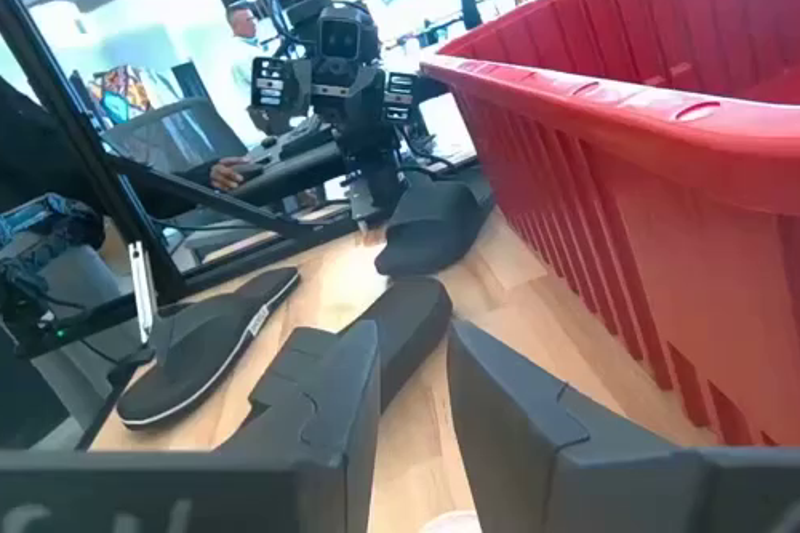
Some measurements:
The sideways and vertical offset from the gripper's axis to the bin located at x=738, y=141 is 73 mm to the right and 37 mm up.
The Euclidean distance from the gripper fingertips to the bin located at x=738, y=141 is 85 mm.
